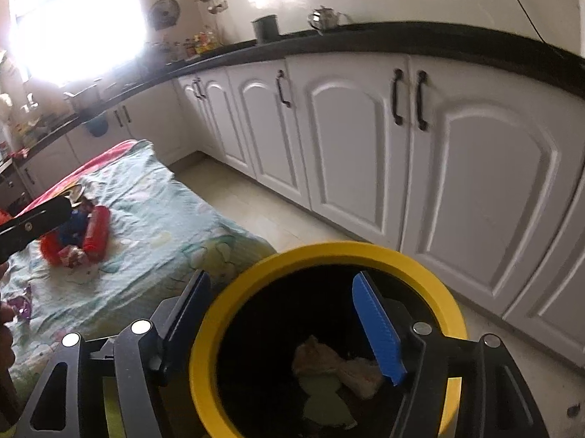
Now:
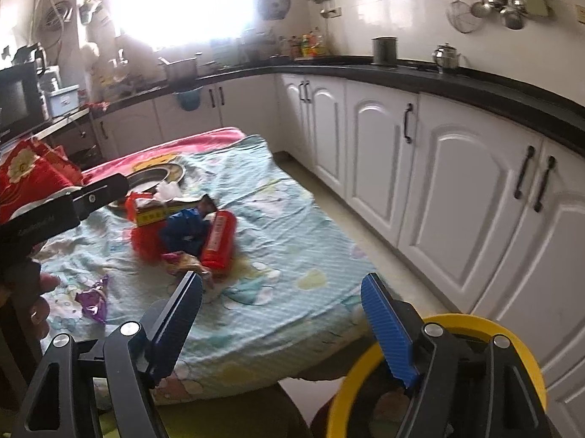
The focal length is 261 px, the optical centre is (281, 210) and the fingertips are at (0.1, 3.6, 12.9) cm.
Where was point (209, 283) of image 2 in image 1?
[88, 263]
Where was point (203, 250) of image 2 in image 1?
[84, 240]
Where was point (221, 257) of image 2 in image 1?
[96, 241]
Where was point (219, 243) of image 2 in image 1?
[93, 230]
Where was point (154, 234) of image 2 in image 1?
[53, 239]
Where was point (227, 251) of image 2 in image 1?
[101, 236]
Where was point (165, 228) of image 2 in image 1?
[58, 232]
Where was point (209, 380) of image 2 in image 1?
[91, 336]
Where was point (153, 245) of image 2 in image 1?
[54, 249]
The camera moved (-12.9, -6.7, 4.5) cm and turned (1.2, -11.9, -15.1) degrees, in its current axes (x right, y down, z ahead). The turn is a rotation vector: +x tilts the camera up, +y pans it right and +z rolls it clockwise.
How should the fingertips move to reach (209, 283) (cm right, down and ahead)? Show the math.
Same point in image 1: (88, 263)
Lens distortion: significant, but it mostly cancels in the depth
With the camera's turn undone = (88, 263) rotated by (-1.2, 11.9, 15.1) degrees = (154, 222)
Parallax in y = 222 - 283 = -61 px
Pixels from centre = 222 - 210 = 12 px
Depth = (focal length · move down - pixels from centre · move ahead) / parallax = (261 · (-6.7) - 12 · 4.5) / (-61) = (-1748.7 - 54) / (-61) = -1802.7 / (-61) = 29.6 cm
Right of the camera ≈ -8.6 cm
Down from the camera ≈ 8.7 cm
From the fingertips = (right, down, depth) - fingertips = (-8.6, 8.7, 29.6) - (0.1, 3.6, 12.9) = (-8.7, 5.1, 16.7) cm
Between the fingers? no
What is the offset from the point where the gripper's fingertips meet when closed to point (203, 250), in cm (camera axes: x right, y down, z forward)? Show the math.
Same point in image 1: (84, 240)
Lens distortion: too large to triangulate
Estimated depth ≈ 30.6 cm
Right of the camera ≈ -9.5 cm
Down from the camera ≈ 4.9 cm
From the fingertips = (right, down, depth) - fingertips = (-9.5, 4.9, 30.6) - (0.1, 3.6, 12.9) = (-9.6, 1.3, 17.7) cm
Between the fingers? no
